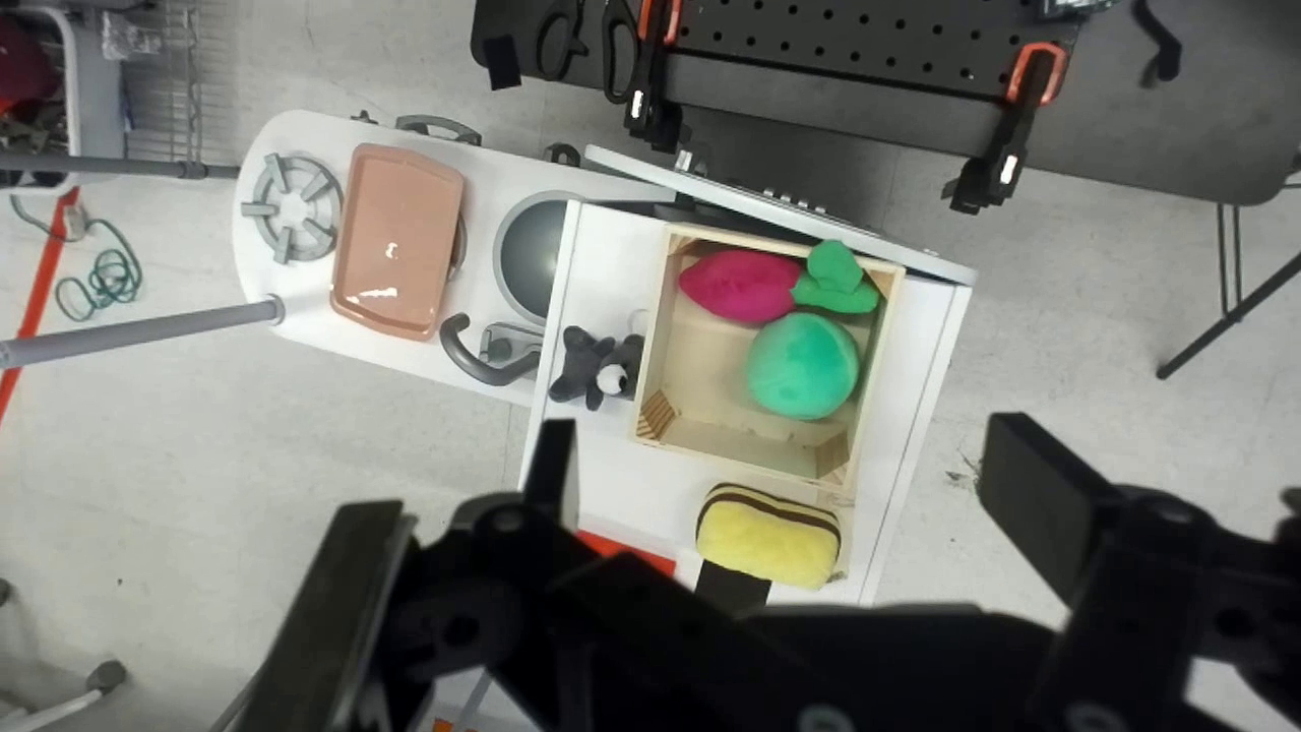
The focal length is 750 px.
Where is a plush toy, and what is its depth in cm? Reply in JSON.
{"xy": [766, 542], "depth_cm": 45.7}
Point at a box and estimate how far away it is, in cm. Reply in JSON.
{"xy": [701, 382], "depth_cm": 49.7}
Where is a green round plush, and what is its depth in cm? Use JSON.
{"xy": [802, 366], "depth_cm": 41.4}
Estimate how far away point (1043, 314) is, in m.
1.166
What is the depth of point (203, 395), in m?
1.667
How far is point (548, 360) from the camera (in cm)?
51.8
